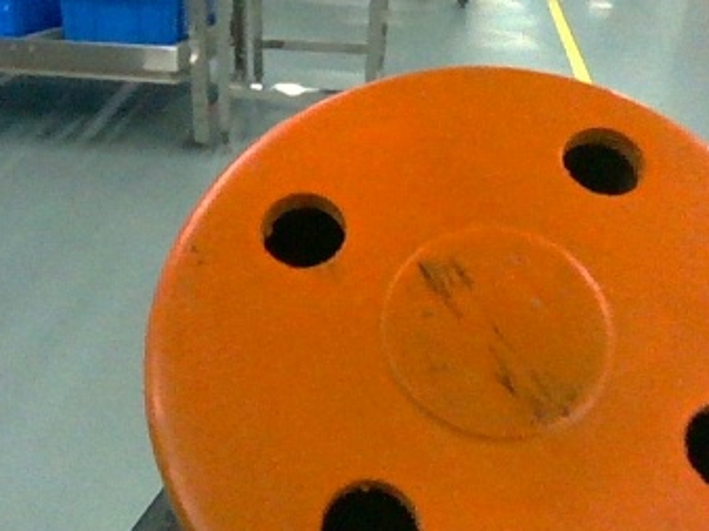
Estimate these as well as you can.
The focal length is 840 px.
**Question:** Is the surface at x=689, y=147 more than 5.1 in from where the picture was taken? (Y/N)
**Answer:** N.

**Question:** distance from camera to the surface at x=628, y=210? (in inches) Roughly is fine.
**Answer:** 3

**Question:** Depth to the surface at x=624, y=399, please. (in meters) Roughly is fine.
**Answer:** 0.08

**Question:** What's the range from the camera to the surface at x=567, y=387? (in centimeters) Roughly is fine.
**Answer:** 8

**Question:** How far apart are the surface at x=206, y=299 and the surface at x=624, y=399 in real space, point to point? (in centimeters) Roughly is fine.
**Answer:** 4

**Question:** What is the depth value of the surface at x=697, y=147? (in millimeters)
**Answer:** 77

